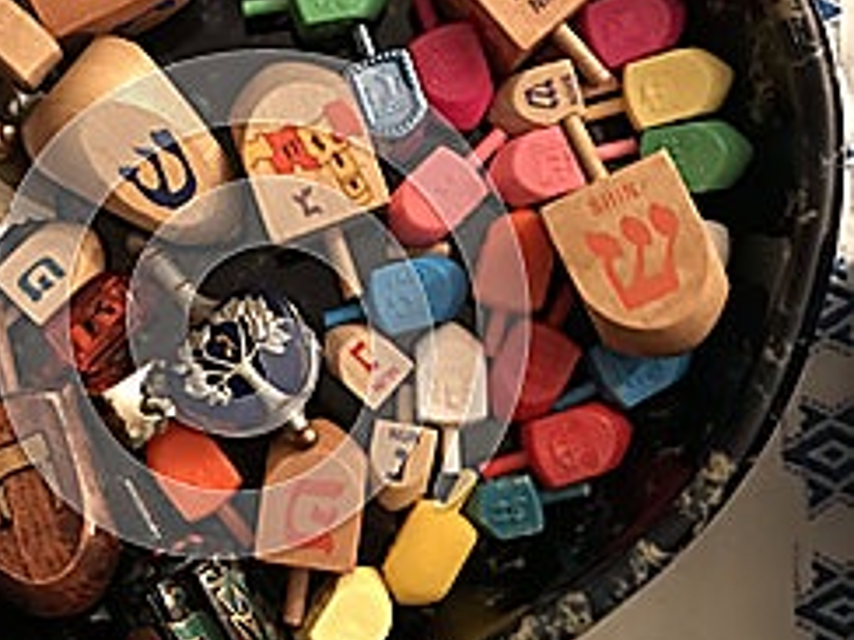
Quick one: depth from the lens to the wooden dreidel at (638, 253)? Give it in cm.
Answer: 90.9 cm.
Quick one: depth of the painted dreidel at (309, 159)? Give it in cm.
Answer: 93.0 cm.
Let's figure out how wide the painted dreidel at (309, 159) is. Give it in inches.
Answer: 1.3 in.
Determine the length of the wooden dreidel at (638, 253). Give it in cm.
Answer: 6.3 cm.
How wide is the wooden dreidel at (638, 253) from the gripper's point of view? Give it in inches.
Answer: 1.4 in.
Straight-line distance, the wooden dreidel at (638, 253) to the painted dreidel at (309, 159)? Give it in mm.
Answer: 88 mm.
